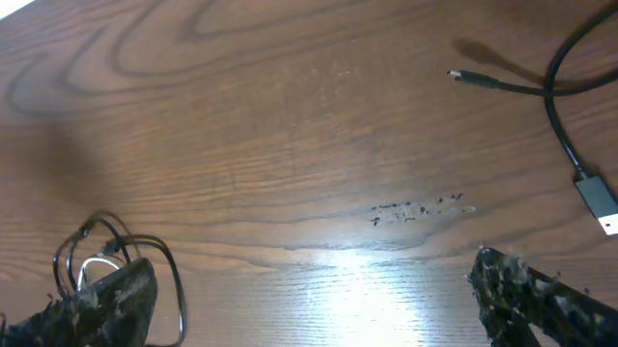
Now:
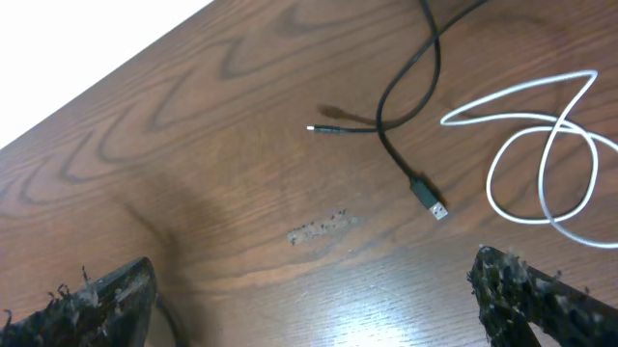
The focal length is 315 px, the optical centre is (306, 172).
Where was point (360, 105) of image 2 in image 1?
[524, 50]
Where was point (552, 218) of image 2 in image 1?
out of view
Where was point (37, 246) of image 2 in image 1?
[27, 165]
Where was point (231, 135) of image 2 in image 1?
[308, 63]
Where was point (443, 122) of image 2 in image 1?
out of view
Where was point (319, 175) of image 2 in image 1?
[432, 142]
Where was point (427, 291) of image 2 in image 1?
hidden
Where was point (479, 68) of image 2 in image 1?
out of view
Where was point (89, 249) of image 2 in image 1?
[94, 180]
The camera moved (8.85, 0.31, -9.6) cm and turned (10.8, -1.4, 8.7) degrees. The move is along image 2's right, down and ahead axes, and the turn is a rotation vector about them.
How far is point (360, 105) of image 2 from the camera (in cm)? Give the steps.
Match in image 1: (524, 50)
Lens distortion: small
Corrected for the turn = (524, 50) rotated by (-10.8, 1.4, -8.7) degrees = (506, 83)
Shift in x = 506 - 360 = 146 px
Pixels from centre = 506 - 306 = 200 px
Depth = (focal length × move right - pixels from centre × move ahead) / shift = (315 × 8.85 - 200 × (-9.6)) / 146 = (2787.75 - (-1920)) / 146 = 4707.75 / 146 = 32.2 cm
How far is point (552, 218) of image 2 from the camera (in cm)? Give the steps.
Match in image 1: out of view, so can't triangulate
Depth ≈ 26.0 cm
